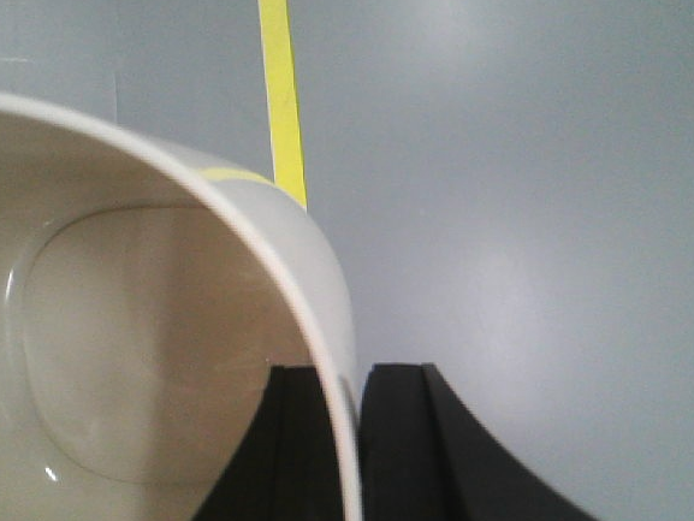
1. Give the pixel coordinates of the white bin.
(x=124, y=374)
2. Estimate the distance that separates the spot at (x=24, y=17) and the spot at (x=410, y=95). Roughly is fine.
75 centimetres.
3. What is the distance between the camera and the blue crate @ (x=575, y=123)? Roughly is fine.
I can't tell, because I don't see any blue crate.
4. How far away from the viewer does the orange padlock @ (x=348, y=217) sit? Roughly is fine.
I don't see an orange padlock.
